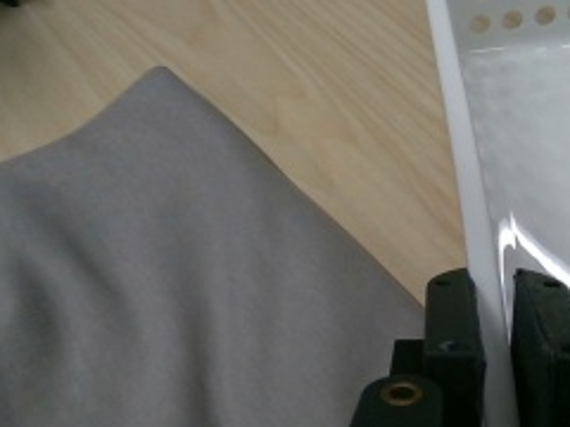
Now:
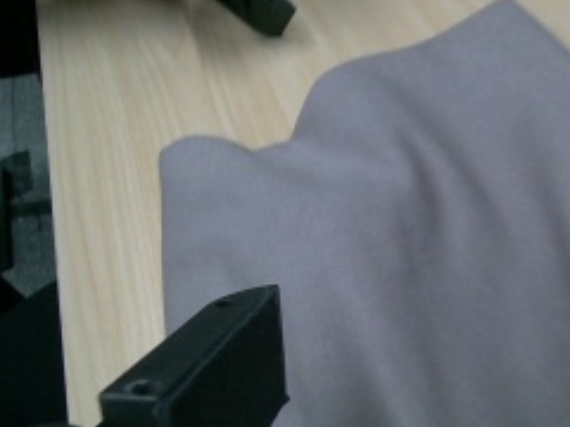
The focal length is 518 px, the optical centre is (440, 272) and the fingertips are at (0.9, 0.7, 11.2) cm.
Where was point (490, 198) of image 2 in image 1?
[124, 302]
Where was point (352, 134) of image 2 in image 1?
out of view
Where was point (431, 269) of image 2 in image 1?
[36, 407]
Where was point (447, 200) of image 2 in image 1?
[70, 320]
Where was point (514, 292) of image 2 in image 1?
[132, 406]
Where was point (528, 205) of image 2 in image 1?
[166, 300]
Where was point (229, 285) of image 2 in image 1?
out of view
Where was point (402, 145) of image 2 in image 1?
[13, 272]
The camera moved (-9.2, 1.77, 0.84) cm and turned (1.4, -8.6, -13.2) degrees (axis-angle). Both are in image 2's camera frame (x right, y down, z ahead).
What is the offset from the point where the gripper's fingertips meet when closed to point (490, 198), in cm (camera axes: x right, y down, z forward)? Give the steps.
Same point in image 1: (124, 302)
Lens distortion: small
Corrected for the turn = (124, 302) rotated by (-1.4, 8.6, 13.2) degrees = (222, 253)
Shift in x = 222 - 490 = -268 px
Pixels from centre = 222 - 440 = -218 px
Depth = (focal length * move right - pixels from centre * move ahead) / shift = (518 * (-9.2) - (-218) * 0.84) / (-268) = (-4765.6 - (-183.12)) / (-268) = -4582.48 / (-268) = 17.1 cm
Right of the camera = (x - centre x) * depth / focal length = (490 - 440) * 17.1 / 518 = 1.7 cm
Down from the camera = (y - centre y) * depth / focal length = (198 - 272) * 17.1 / 518 = -2.4 cm
Offset = (right, down, depth) - fingertips = (1.7, -2.4, 17.1) - (0.9, 0.7, 11.2) = (0.8, -3.1, 5.9) cm
Between the fingers? no
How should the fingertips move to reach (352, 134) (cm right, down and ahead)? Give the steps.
Same point in image 1: out of view, so can't triangulate
Depth by eye ≈ 17.9 cm
Right of the camera = (x - centre x) * depth / focal length = (352 - 440) * 17.9 / 518 = -3.0 cm
Down from the camera = (y - centre y) * depth / focal length = (134 - 272) * 17.9 / 518 = -4.8 cm
Offset = (right, down, depth) - fingertips = (-3.0, -4.8, 17.9) - (0.9, 0.7, 11.2) = (-3.9, -5.5, 6.7) cm
Between the fingers? no
